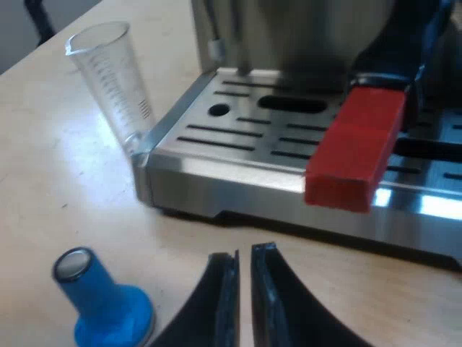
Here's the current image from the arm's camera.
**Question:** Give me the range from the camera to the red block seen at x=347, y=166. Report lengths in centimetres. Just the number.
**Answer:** 13.5

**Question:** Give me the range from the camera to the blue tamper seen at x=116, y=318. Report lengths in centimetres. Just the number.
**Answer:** 26.9

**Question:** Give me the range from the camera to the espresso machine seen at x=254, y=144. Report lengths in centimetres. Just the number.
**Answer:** 31.7

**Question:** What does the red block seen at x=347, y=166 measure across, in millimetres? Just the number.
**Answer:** 21

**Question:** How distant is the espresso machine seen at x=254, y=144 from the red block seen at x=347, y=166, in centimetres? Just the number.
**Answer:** 18.5

